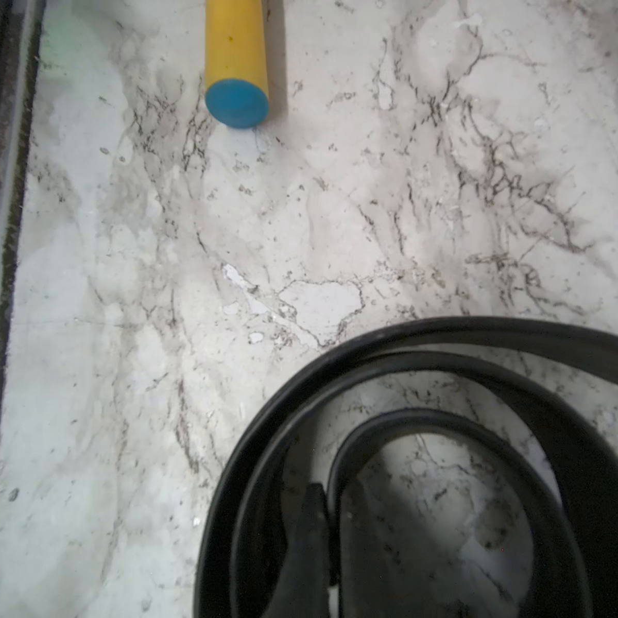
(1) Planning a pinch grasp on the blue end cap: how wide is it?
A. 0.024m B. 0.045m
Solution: A
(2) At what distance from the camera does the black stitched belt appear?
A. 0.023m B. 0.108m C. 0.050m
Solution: B
